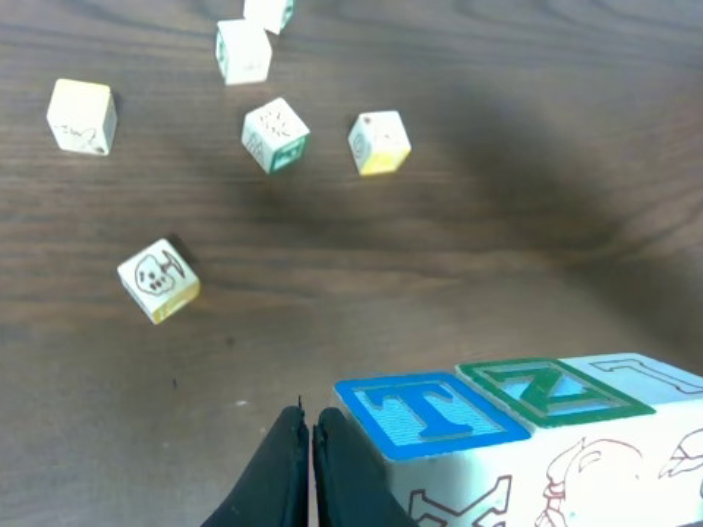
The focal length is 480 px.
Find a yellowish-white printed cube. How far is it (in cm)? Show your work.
Location: (378, 139)
Endpoints: (369, 113), (388, 171)
Apparent span = √((388 − 369)² + (171 − 113)²) = 61 px
Real span ≈ 4.2 cm
Depth = focal length × real span / apparent span = 480 × 4.2 / 61 = 33.0 cm
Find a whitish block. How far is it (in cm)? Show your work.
Location: (82, 110)
Endpoints: (77, 150), (87, 82)
Apparent span = √((87 − 77)² + (150 − 82)²) = 69 px
Real span ≈ 4.0 cm
Depth = focal length × real span / apparent span = 480 × 4.0 / 69 = 27.8 cm
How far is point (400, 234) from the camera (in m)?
0.327
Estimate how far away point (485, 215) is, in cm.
35.0
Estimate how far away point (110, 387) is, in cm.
25.2
